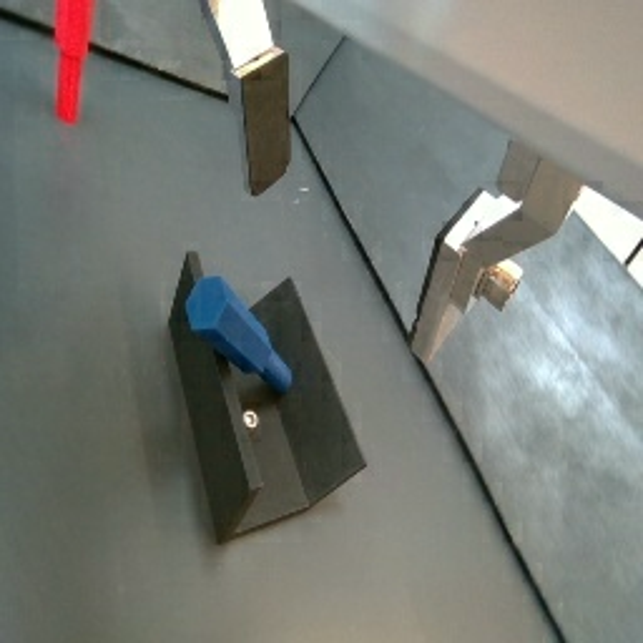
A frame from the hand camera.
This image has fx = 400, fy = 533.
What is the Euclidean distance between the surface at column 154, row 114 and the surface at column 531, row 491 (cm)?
roughly 43.7 centimeters
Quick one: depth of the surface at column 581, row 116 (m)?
The camera is 0.061 meters from the surface at column 581, row 116.
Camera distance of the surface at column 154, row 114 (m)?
Depth: 0.395 meters.
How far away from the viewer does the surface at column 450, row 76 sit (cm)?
7.2 centimeters from the camera.
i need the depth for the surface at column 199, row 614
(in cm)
18.7 centimeters.
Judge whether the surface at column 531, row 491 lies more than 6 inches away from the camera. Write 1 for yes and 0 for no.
1
